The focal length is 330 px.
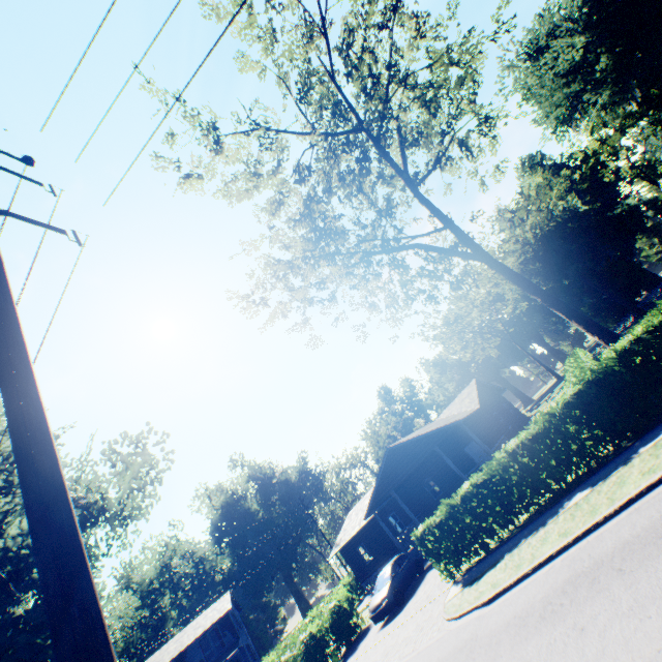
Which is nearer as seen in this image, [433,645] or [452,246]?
[433,645]

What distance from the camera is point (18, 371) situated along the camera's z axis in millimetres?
2506

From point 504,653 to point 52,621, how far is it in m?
8.93

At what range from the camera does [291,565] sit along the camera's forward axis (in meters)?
73.7

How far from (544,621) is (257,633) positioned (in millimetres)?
86871

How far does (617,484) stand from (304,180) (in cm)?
1604

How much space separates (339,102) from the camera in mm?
13922

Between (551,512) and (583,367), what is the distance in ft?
18.2

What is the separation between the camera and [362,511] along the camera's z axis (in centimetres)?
3312

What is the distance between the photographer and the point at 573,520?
9.06 metres

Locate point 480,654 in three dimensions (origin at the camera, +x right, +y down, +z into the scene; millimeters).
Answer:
(3420, 7397, 7574)

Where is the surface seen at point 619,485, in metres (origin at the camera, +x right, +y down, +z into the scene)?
(7.51, 4.03, 8.62)

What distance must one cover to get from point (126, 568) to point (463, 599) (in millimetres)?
90206

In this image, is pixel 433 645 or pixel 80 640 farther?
pixel 433 645

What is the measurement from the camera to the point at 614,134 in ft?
134

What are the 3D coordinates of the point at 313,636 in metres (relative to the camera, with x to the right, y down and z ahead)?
(-0.96, 17.18, 18.61)

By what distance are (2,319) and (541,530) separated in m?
13.6

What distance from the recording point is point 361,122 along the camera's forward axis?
1557cm

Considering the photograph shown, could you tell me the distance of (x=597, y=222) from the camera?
42531 mm

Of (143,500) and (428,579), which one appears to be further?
(143,500)

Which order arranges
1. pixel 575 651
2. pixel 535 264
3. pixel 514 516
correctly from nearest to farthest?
pixel 575 651 → pixel 514 516 → pixel 535 264

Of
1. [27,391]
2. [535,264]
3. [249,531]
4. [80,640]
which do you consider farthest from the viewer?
[249,531]

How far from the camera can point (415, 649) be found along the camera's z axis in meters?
10.8
